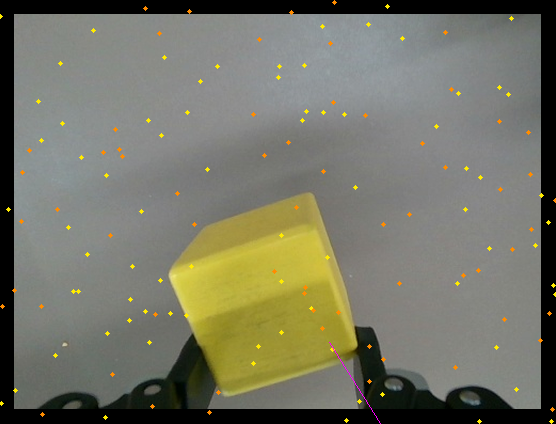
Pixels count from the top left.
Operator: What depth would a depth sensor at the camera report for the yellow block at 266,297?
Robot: 0.138m.
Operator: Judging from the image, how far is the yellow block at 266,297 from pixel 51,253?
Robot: 0.379m.
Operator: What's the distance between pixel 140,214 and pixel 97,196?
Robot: 0.045m.
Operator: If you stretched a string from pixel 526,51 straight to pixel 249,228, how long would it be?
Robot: 0.333m.
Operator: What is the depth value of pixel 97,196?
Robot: 0.421m.
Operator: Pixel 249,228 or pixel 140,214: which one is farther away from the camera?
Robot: Pixel 140,214.
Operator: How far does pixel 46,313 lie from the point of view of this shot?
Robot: 0.461m.
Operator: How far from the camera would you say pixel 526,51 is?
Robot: 0.345m.
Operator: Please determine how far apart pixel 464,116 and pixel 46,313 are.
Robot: 0.471m.
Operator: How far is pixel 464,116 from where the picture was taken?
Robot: 0.365m.
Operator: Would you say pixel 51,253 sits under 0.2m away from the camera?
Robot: No.
